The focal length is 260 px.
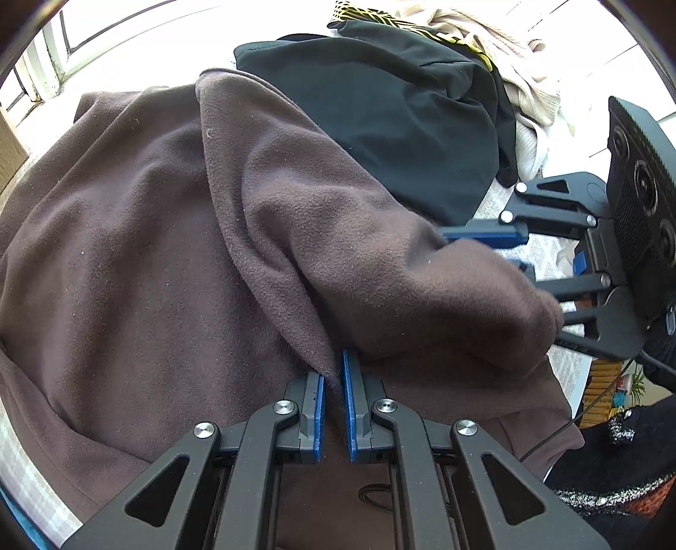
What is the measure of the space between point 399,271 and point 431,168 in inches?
4.78

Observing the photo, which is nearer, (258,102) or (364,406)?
(364,406)

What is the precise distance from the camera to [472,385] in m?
0.12

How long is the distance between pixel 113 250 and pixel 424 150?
20.4 cm

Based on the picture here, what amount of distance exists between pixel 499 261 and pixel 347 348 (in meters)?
0.08

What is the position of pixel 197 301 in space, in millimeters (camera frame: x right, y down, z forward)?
(-63, 6, 108)

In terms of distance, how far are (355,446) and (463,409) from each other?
0.296 ft

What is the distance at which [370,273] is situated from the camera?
0.09 metres

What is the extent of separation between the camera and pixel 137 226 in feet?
0.33

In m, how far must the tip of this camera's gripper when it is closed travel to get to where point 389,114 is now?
0.17

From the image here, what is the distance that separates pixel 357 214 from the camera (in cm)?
9.7

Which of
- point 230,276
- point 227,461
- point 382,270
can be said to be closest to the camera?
point 227,461

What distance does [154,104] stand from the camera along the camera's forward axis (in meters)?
0.10

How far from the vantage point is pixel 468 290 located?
0.09m

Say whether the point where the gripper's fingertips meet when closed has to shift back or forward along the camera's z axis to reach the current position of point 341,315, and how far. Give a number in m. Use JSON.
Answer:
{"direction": "back", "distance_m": 0.026}

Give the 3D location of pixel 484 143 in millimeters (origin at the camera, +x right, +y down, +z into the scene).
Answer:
(132, -126, 174)

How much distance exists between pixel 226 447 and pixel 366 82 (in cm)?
23.3

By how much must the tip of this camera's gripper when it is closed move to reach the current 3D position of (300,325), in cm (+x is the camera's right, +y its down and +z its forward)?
(-1.3, -2.0, -2.9)

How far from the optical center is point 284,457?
65 mm

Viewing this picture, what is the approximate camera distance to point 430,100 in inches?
6.30

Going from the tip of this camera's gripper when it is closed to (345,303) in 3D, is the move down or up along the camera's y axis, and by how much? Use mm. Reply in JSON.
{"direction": "up", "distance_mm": 29}

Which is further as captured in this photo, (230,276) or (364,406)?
(230,276)

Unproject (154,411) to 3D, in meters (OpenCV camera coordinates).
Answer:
(-0.083, 0.058, 0.089)

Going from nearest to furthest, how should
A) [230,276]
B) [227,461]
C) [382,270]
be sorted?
[227,461]
[382,270]
[230,276]

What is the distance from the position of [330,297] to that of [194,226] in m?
0.08

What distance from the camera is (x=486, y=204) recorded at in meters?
0.19
